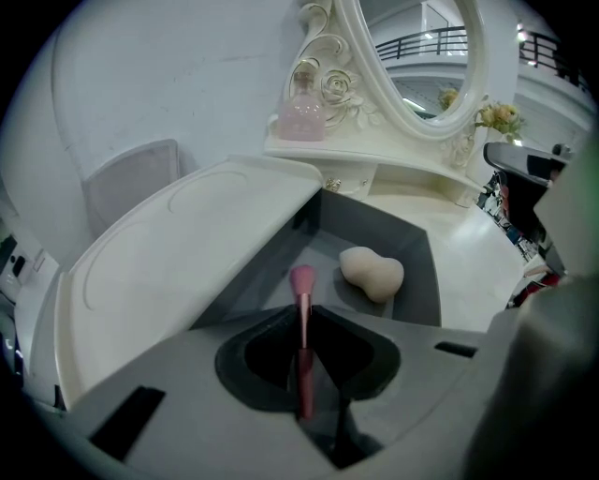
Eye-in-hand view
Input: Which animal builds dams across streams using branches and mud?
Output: The beaver
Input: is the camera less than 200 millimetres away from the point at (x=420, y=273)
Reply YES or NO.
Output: YES
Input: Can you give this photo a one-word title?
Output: Vanity
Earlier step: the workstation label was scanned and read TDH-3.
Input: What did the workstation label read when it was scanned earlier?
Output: TDH-3
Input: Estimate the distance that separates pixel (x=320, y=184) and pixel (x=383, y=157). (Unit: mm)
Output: 129 millimetres
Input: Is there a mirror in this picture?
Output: Yes, there is a mirror with a white frame.
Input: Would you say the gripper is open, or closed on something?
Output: Closed on a makeup brush
